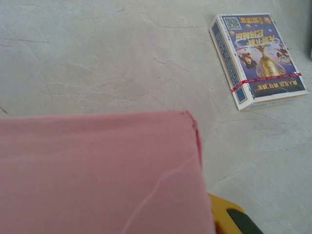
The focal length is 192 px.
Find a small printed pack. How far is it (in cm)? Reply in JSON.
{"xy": [258, 58], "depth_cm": 16.3}
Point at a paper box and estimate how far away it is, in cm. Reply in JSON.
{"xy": [98, 170], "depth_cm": 11.4}
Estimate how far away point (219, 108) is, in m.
0.162
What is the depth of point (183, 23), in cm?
18.5
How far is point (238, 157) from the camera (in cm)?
15.1
